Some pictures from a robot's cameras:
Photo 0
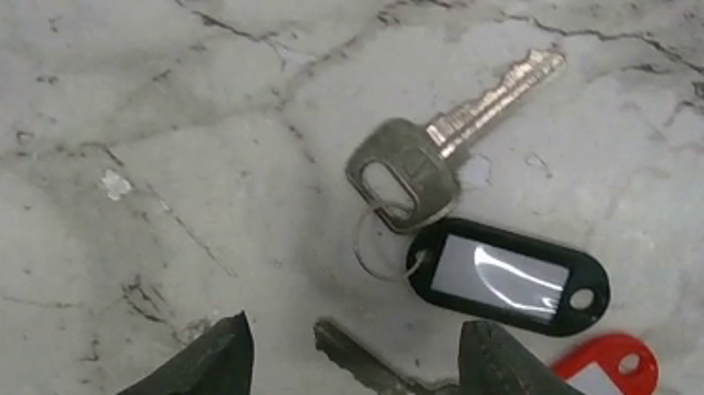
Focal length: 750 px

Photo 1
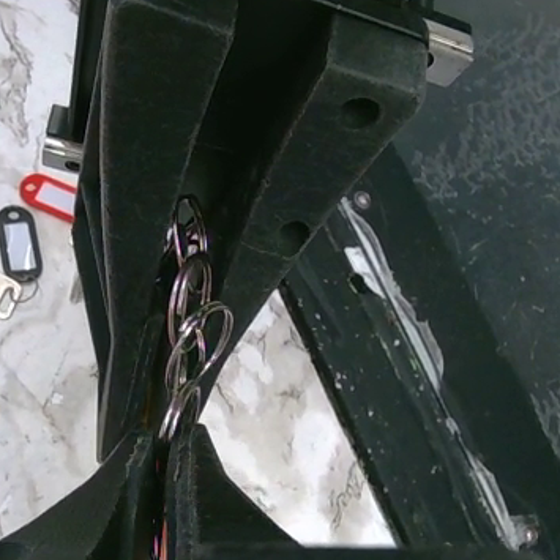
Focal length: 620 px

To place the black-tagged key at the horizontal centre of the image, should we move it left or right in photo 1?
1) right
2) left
1
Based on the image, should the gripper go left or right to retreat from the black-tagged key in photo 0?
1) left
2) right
1
